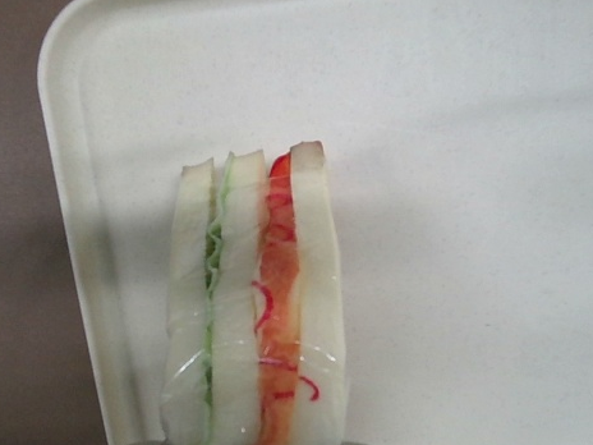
Question: distance from camera to the point at 364,306 (cm)?
Answer: Approximately 20.5 cm

Question: Checking: how far is the point at 338,82 from my camera right now (cm)?
Answer: Approximately 19.7 cm

Question: the depth at the point at 248,275 (cm)?
Answer: Approximately 14.1 cm

Question: From this vantage point, how far off is the point at 219,171 (cm)?
Answer: Approximately 19.2 cm

Question: What depth does the camera see the point at 101,233 at (cm)?
Answer: Approximately 20.3 cm

